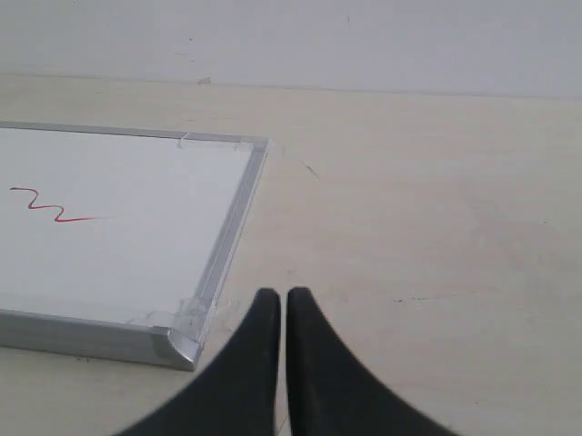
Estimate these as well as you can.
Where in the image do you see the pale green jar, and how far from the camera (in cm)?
no pale green jar in this image
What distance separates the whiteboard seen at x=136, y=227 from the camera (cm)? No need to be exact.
41 centimeters
